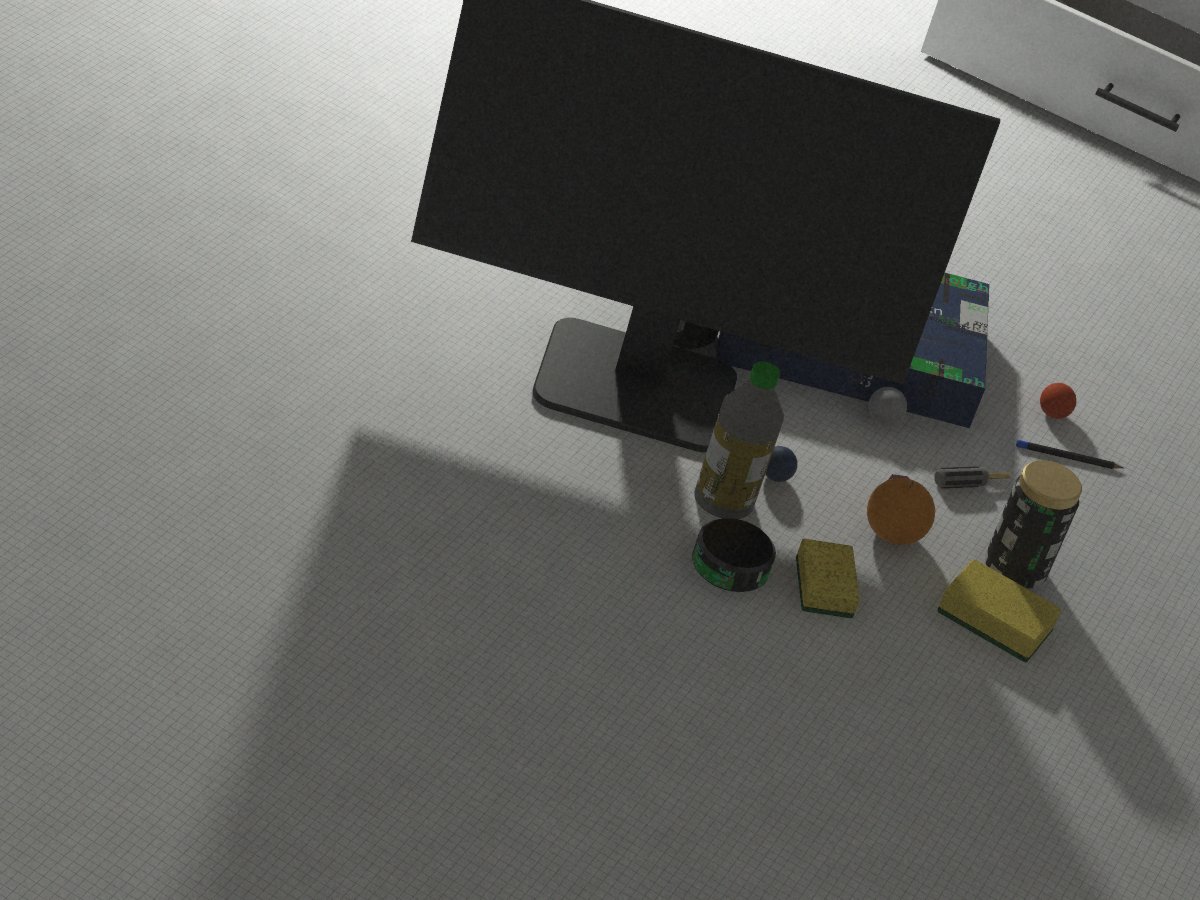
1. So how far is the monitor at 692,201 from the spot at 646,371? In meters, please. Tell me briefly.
~0.24 meters
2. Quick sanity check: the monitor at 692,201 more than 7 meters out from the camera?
nope
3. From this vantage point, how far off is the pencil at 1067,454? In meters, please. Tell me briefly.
Maybe 3.21 meters.
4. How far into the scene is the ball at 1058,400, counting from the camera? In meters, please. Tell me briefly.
Approximately 3.24 meters.
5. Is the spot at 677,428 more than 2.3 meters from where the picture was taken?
yep
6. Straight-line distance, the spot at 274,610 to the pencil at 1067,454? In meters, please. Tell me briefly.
Looks like 1.00 meters.
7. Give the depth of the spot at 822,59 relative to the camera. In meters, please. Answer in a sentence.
The camera is 3.80 meters from the spot at 822,59.
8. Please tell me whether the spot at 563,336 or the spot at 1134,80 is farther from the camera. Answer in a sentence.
That would be the spot at 1134,80.
